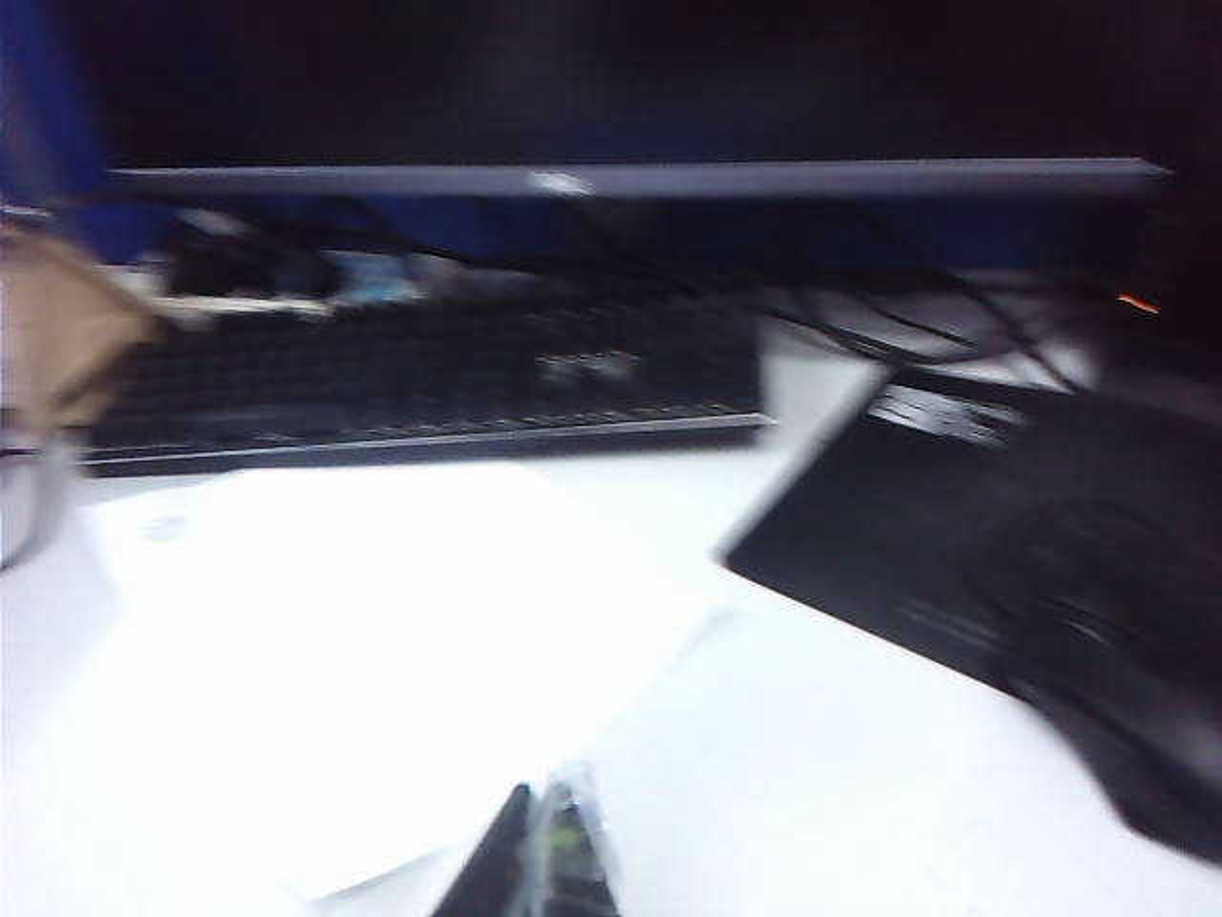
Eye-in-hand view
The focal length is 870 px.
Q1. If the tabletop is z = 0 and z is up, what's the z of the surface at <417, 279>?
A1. approximately 2.8cm

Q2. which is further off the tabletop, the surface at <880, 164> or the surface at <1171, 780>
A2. the surface at <880, 164>

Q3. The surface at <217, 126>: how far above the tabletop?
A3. approximately 16.8cm

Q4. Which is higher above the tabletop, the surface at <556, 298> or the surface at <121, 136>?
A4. the surface at <121, 136>

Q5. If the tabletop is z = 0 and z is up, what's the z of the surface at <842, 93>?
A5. approximately 17.9cm

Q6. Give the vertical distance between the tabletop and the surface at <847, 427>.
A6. approximately 0.0cm

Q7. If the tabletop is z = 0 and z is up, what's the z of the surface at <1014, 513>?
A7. approximately 0.0cm

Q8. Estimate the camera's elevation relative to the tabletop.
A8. approximately 32.6cm

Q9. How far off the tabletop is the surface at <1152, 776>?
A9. approximately 2.2cm

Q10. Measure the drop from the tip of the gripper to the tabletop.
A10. approximately 23.8cm

